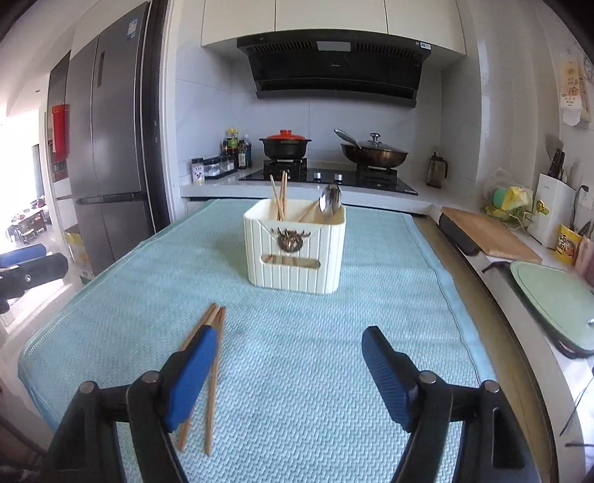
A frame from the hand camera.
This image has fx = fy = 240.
[request] i need the depth for point column 268, row 142
[reply] 1.07 metres
[request] i need the depth for point column 226, row 421
[reply] 0.19 metres
[request] i need the depth for point column 303, row 64
[reply] 0.99 metres
[request] i need the depth for point column 208, row 148
[reply] 1.14 metres
[request] i need the depth for point column 359, row 192
[reply] 0.84 metres
[request] i need the depth for point column 376, row 164
[reply] 0.97 metres
[request] Is point column 241, row 275 less than 0.72 metres from the camera?
[reply] yes
[request] how far is it point column 226, row 421 to point column 303, row 64
[reply] 1.36 metres
